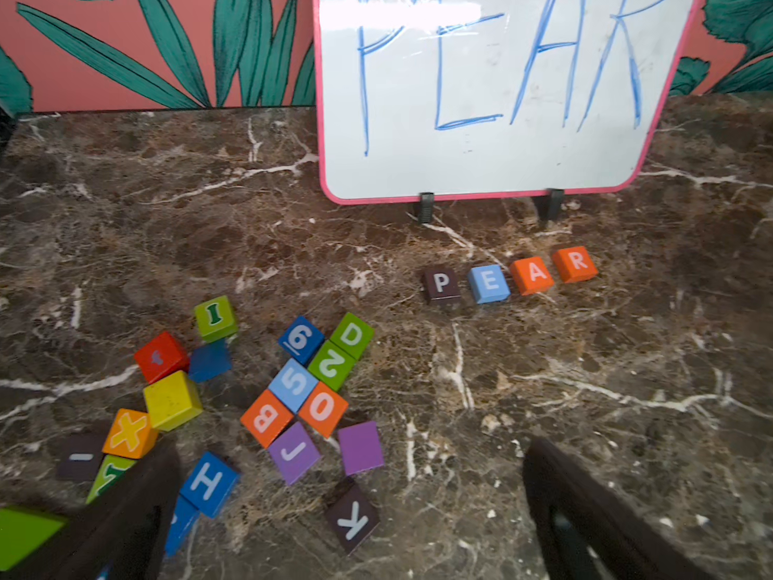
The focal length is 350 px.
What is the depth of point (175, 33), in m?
0.41
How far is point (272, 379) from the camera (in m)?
0.30
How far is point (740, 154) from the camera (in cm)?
45.4
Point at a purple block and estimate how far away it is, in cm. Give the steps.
Position in the image: (294, 453)
Endpoints: (276, 463), (312, 442)
Apparent size = √((312 − 276)² + (463 − 442)²) = 42 px
True size ≈ 3.0 cm
Depth = focal length × true size / apparent size = 350 × 3.0 / 42 = 25.0 cm
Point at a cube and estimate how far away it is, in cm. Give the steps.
Position in the image: (211, 481)
Endpoints: (192, 473), (227, 497)
Apparent size = √((227 − 192)² + (497 − 473)²) = 42 px
True size ≈ 3.1 cm
Depth = focal length × true size / apparent size = 350 × 3.1 / 42 = 25.8 cm
